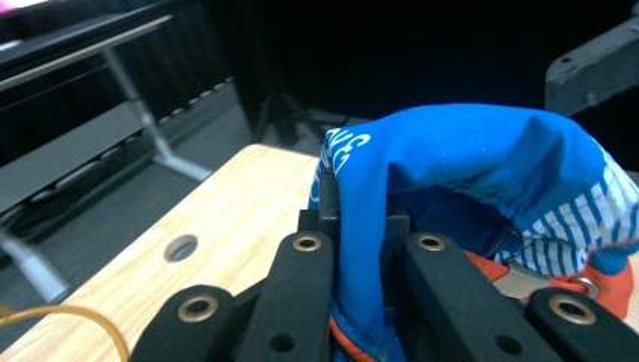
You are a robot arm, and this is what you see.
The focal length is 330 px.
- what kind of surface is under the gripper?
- it's a light wooden tabletop with a round hole in it.
- which is nearer, point (278, 225) or point (519, 181)
- Point (519, 181).
- If I'm looking through this camera, how far away is the cloth @ (467, 159), in centimeters?
- 8.1 cm.
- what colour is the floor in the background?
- the floor is dark grey.
- How far does point (454, 35) lie from the point of view of this shot, in centimeters?
- 117.2 cm.
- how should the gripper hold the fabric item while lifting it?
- keep a firm pinch and lift slowly
- Relative to the camera, is point (124, 261) nearer than point (39, 252)? (yes/no)
- Yes.
